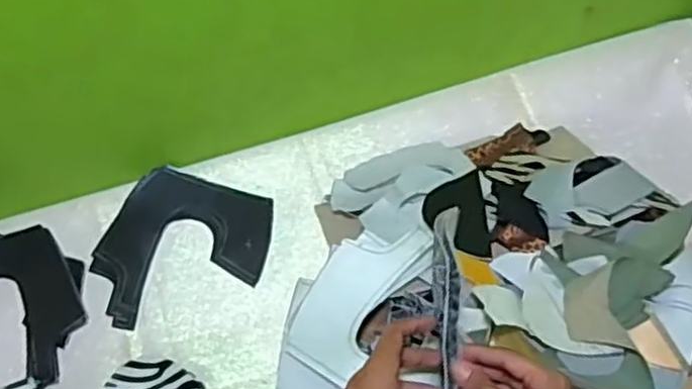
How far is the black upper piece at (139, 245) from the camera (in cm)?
84.1
